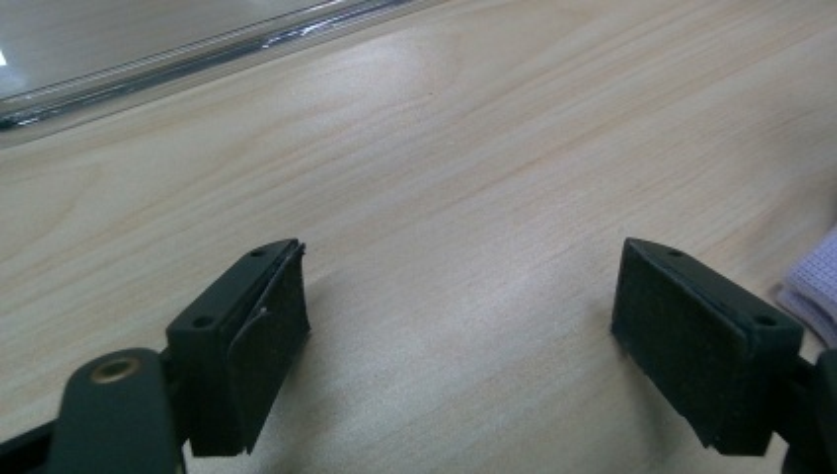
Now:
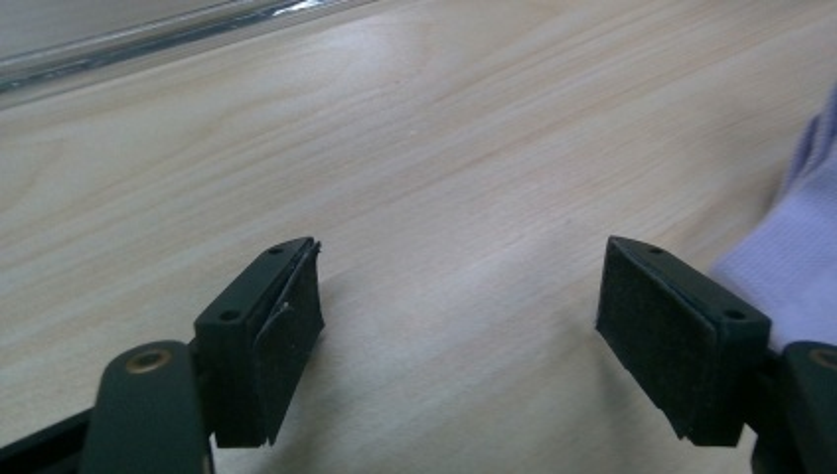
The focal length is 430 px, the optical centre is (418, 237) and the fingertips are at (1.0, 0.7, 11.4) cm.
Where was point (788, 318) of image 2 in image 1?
out of view
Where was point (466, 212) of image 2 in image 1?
[512, 223]
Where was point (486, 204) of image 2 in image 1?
[532, 213]
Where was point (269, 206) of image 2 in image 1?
[306, 222]
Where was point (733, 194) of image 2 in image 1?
[798, 194]
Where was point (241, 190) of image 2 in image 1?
[278, 207]
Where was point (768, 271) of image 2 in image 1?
out of view
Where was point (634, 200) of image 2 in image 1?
[690, 204]
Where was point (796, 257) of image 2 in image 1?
out of view
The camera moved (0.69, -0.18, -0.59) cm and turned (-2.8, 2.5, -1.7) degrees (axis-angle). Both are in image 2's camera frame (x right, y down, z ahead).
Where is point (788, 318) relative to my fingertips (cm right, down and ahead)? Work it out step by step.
In image 1: out of view, so can't triangulate
Depth by eye: about 10.0 cm
Right of the camera = (x - centre x) * depth / focal length = (788 - 418) * 10.0 / 430 = 8.6 cm
Down from the camera = (y - centre y) * depth / focal length = (318 - 237) * 10.0 / 430 = 1.9 cm
Offset = (right, down, depth) - fingertips = (8.6, 1.9, 10.0) - (1.0, 0.7, 11.4) = (7.6, 1.2, -1.4) cm
Between the fingers? no
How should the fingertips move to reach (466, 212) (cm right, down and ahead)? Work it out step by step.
In image 1: (512, 223)
Lens distortion: small
Without the rotation = (512, 223) rotated by (2.8, -2.5, 1.7) degrees = (493, 205)
Shift in x = 493 - 466 = 27 px
Pixels from centre = 493 - 418 = 75 px
Depth = (focal length * move right - pixels from centre * move ahead) / shift = (430 * 0.69 - 75 * (-0.59)) / 27 = (296.7 - (-44.25)) / 27 = 340.95 / 27 = 12.6 cm
Right of the camera = (x - centre x) * depth / focal length = (466 - 418) * 12.6 / 430 = 1.4 cm
Down from the camera = (y - centre y) * depth / focal length = (212 - 237) * 12.6 / 430 = -0.7 cm
Offset = (right, down, depth) - fingertips = (1.4, -0.7, 12.6) - (1.0, 0.7, 11.4) = (0.4, -1.4, 1.2) cm
Between the fingers? no
